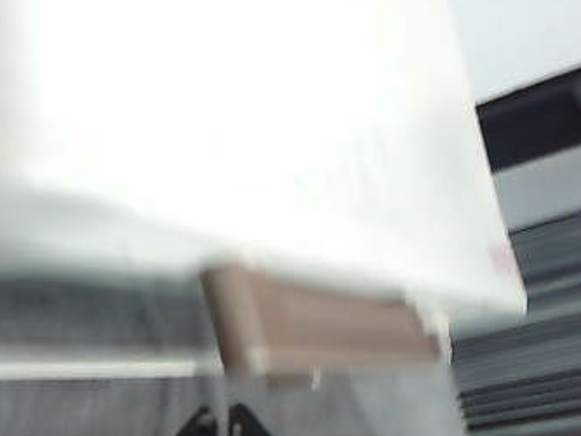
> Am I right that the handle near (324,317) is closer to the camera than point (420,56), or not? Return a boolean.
True
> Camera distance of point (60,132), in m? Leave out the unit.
0.123
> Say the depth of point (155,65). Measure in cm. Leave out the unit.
15.3
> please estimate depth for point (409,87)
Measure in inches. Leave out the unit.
12.7
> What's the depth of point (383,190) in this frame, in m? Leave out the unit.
0.256
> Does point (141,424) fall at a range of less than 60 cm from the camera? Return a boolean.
True
